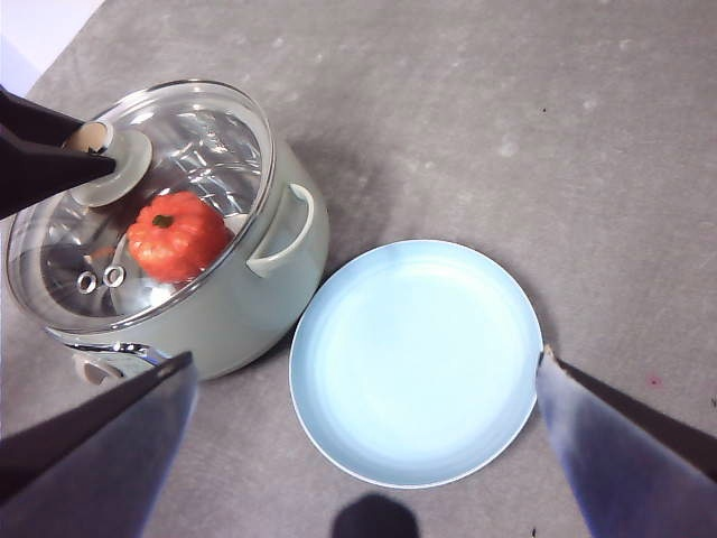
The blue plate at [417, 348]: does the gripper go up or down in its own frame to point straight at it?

down

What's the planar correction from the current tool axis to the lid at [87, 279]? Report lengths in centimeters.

left: 19.9 cm / down: 6.7 cm

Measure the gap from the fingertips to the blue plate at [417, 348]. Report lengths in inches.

approximately 11.3 in

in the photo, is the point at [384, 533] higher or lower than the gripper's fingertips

lower

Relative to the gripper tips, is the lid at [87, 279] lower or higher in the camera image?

higher

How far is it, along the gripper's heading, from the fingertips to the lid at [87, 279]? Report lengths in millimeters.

approximately 220 mm

